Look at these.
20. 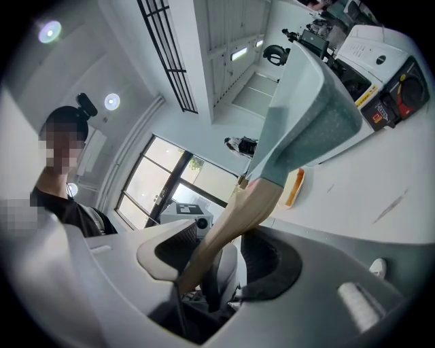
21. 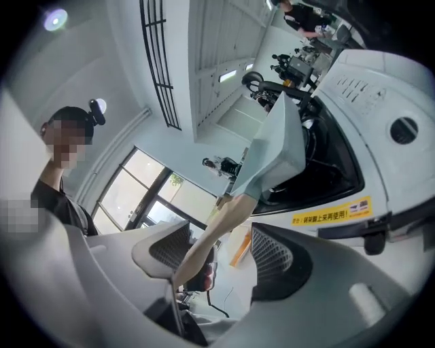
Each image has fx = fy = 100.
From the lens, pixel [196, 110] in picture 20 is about 3.06 m away.
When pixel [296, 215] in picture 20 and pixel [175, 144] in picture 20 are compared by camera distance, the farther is pixel [175, 144] in picture 20.
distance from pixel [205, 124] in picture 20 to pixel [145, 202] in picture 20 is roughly 3.31 m
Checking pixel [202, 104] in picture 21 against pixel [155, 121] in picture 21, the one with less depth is pixel [202, 104] in picture 21.
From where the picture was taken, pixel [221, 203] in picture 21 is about 2.56 m away.
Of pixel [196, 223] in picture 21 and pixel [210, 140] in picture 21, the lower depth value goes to pixel [196, 223] in picture 21.
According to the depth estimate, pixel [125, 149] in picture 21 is 2.79 m from the camera.
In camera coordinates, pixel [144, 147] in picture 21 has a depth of 2.98 m.
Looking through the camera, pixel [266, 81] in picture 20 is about 3.58 m away.
